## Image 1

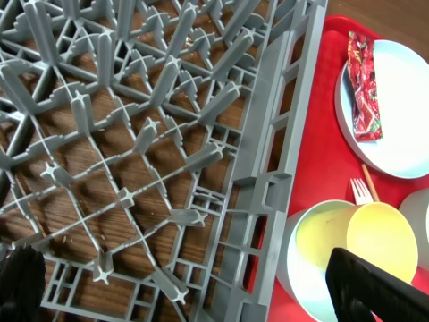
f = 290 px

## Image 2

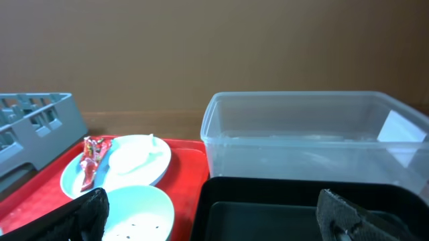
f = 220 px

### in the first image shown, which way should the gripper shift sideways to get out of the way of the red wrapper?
left

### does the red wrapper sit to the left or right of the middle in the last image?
left

